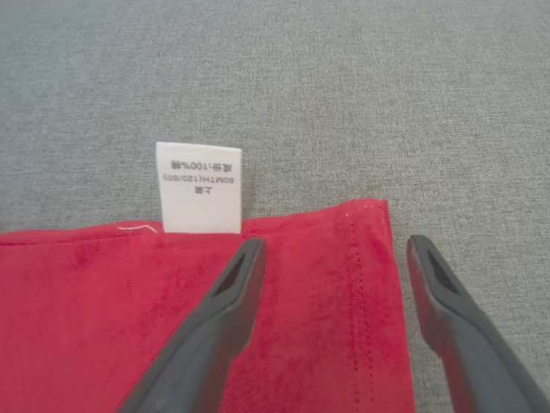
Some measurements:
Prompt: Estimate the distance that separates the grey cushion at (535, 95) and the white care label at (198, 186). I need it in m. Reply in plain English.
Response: The grey cushion at (535, 95) and the white care label at (198, 186) sit about 0.165m from each other.

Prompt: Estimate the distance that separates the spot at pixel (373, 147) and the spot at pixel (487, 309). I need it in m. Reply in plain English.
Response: The spot at pixel (373, 147) and the spot at pixel (487, 309) sit about 0.081m from each other.

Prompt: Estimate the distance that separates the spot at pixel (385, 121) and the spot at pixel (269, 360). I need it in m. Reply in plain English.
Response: The spot at pixel (385, 121) and the spot at pixel (269, 360) sit about 0.113m from each other.

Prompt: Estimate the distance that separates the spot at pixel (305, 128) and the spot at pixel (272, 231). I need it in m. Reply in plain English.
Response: The spot at pixel (305, 128) and the spot at pixel (272, 231) sit about 0.052m from each other.

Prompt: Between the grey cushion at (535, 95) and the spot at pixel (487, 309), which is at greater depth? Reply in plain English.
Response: When the grey cushion at (535, 95) and the spot at pixel (487, 309) are compared by camera distance, the farther is the grey cushion at (535, 95).

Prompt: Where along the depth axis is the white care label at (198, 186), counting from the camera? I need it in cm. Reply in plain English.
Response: The white care label at (198, 186) is at a depth of 12.5cm.

